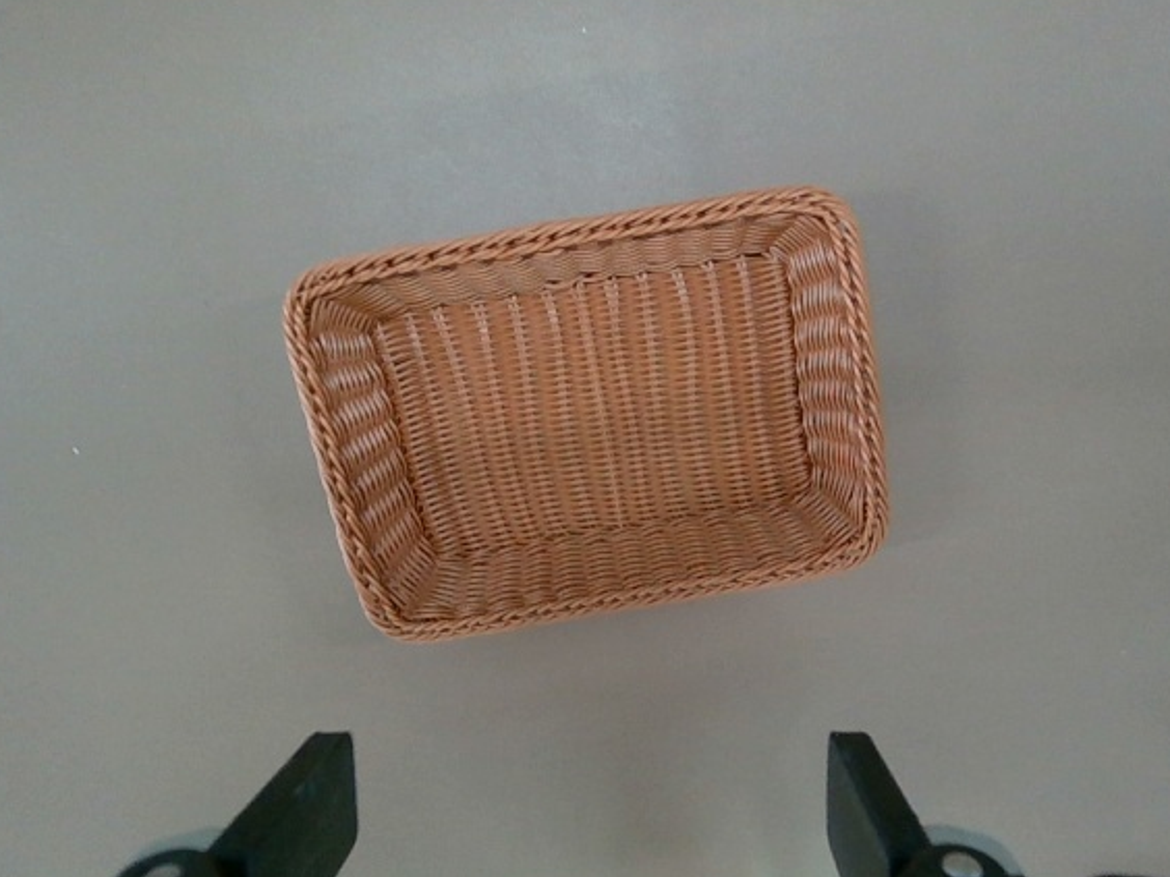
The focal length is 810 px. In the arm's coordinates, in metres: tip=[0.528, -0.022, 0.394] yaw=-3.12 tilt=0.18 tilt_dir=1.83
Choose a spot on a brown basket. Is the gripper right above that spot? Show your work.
Brown basket: pixel (575, 417)
Where the gripper would land: (602, 388)
Error right in the image ≈ -0.018 m
Error up in the image ≈ -0.020 m
Image right, in the arm's axes = (cos(yaw), sin(yaw)) = (cos(-3.12), sin(-3.12)) = (-1.000, -0.022)
Image up, in the arm's axes = (-sin(yaw), cos(yaw)) = (0.022, -1.000)
Move = error right · image right + error up · image up = -0.018 · (-1.000, -0.022) + (-0.020) · (0.022, -1.000) = (0.018, 0.020) m
Target = tip + move = (0.528, -0.022) + (0.018, 0.020) = (0.546, -0.002) m
Length of the move = √(0.018² + 0.020²) = 0.027 m
Lined up (within 0.02 m)? 0.027 ≥ 0.02, so no
